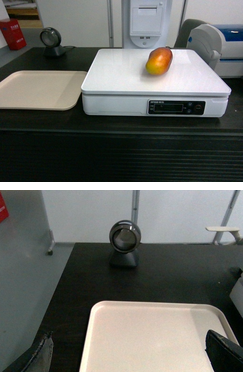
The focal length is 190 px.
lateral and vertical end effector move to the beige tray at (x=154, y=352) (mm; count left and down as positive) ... (-78, 222)
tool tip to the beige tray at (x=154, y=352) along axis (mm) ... 191
